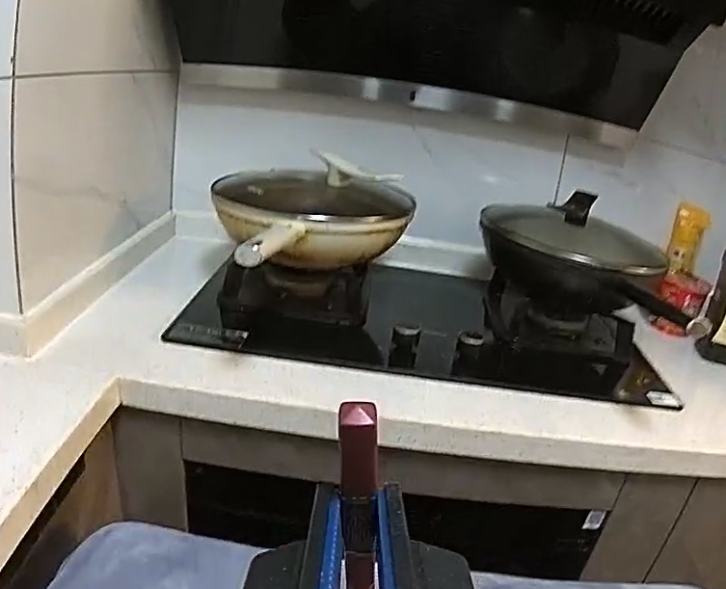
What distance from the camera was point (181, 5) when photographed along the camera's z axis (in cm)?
93.6

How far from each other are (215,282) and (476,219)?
1.796 feet

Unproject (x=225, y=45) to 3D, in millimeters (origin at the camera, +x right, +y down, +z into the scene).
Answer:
(-250, -461, 1006)

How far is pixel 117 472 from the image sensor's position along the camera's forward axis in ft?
2.443

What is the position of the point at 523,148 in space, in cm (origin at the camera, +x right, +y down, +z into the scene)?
(32.1, -29.7, 114.3)

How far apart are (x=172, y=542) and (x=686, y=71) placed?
4.093ft

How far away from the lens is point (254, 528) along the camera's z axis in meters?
0.771

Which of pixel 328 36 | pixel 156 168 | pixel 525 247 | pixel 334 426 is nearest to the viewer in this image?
pixel 334 426

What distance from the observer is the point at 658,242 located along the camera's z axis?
118.8 centimetres

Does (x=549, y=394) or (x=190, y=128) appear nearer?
(x=549, y=394)

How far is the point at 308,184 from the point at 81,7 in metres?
0.431

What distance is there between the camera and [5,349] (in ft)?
2.223

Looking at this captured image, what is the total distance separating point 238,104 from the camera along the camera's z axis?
44.83 inches

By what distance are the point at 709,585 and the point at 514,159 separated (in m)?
0.884

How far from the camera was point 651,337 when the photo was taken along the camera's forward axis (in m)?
1.037

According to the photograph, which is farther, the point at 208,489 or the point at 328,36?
the point at 328,36

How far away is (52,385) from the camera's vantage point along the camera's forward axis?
2.099 feet
